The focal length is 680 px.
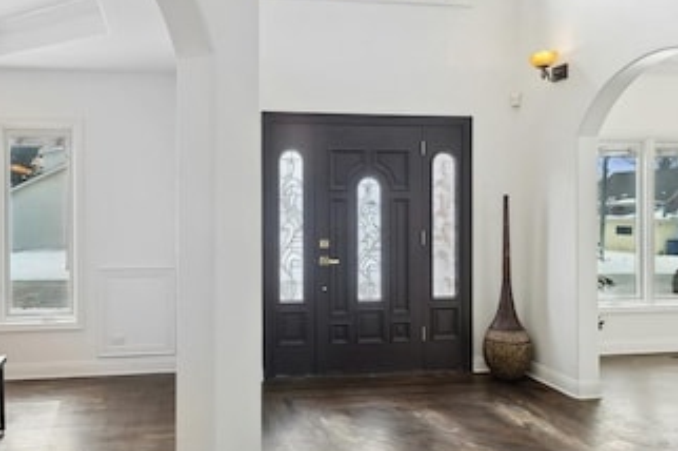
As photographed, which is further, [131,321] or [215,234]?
[131,321]

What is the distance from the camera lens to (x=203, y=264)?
2.14 m

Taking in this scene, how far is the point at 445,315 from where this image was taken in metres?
5.68

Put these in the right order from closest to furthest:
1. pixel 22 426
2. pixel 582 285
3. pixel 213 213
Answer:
1. pixel 213 213
2. pixel 22 426
3. pixel 582 285

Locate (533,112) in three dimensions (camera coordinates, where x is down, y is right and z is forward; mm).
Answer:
(-874, 1486, 5440)

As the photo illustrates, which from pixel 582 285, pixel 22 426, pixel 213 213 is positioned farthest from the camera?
pixel 582 285

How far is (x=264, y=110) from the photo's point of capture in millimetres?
5159

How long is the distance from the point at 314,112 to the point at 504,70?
5.31ft

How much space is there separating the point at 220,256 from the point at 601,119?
354 centimetres

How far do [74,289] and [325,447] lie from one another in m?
2.73

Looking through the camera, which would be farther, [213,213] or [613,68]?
[613,68]

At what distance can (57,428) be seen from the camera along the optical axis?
3992 mm

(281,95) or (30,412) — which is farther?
(281,95)

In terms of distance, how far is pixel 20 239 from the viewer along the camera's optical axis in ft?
17.7

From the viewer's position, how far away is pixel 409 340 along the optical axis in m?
5.60

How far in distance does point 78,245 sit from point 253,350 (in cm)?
357

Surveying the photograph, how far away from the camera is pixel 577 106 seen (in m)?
4.85

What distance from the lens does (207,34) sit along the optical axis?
2.07 meters

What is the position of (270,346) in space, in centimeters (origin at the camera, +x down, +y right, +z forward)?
(95, -55, 533)

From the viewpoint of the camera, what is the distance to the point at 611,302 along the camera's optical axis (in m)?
6.43

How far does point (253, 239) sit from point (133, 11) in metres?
2.18

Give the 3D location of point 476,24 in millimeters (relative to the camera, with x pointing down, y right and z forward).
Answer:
(-1633, 1098, 5651)

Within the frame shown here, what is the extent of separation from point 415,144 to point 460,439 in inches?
97.5
